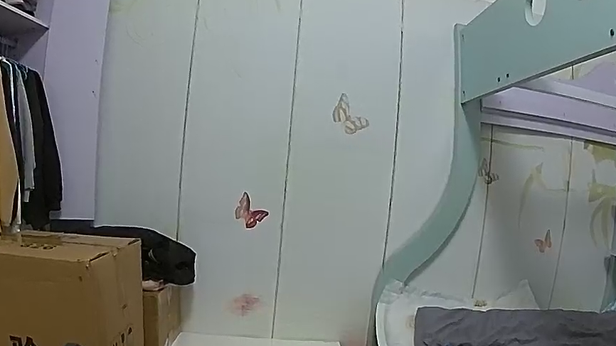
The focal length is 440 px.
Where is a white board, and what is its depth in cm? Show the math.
Pixel: (242, 77)
Endpoints: (184, 146), (287, 155)
Size in pixels = √((287 - 184)² + (155 - 146)²) = 103 px
True size ≈ 38.6 cm
Distance = focal length × true size / size in pixels = 440 × 38.6 / 103 = 164.9 cm
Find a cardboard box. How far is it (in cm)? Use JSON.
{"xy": [159, 305], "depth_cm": 138.6}
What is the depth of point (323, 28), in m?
1.54
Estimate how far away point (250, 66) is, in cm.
157.8
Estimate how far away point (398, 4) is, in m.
1.52
